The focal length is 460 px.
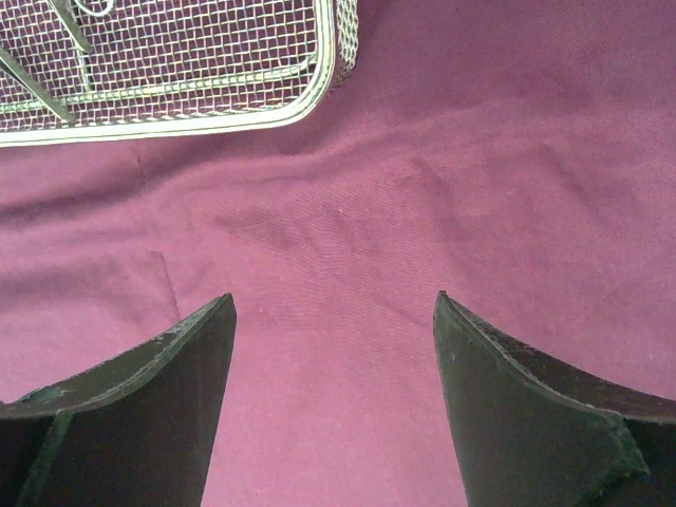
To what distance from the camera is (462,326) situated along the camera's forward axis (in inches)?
4.55

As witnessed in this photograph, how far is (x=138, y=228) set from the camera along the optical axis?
28.9 centimetres

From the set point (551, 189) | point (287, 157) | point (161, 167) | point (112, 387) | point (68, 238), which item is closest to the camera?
point (112, 387)

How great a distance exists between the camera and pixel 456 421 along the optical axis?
0.120m

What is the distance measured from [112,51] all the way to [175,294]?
149 millimetres

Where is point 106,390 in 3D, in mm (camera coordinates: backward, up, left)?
(-75, -23, 38)

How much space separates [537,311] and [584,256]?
0.036 meters

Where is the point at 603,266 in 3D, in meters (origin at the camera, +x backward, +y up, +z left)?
(-0.219, -0.006, -0.128)

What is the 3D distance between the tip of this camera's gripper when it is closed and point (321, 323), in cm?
12.7

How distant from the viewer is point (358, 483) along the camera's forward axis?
1.010 feet

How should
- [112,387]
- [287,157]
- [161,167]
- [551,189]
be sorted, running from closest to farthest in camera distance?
[112,387] → [551,189] → [287,157] → [161,167]

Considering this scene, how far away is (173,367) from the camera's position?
0.302 ft

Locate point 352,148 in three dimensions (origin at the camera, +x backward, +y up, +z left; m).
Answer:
(-0.234, 0.054, -0.007)

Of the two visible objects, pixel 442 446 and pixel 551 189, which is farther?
pixel 442 446

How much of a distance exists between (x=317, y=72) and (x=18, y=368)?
0.364 m

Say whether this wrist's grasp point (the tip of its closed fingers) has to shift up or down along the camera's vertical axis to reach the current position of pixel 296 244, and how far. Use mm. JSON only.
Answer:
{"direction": "up", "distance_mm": 22}

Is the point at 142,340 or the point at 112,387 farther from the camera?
the point at 142,340

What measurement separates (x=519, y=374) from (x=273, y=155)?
19.2 centimetres

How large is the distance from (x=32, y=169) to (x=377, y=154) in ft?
0.760

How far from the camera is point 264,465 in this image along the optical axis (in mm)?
327

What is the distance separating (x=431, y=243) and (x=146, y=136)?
0.477 ft

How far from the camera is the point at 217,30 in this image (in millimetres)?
233

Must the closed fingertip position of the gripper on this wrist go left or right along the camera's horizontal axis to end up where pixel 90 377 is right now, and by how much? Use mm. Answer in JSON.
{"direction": "left", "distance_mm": 44}

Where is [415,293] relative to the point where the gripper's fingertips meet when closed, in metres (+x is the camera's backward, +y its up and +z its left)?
(-0.102, -0.005, -0.044)

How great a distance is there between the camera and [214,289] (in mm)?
289

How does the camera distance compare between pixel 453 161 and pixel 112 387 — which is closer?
pixel 112 387

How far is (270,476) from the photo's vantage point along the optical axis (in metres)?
0.329
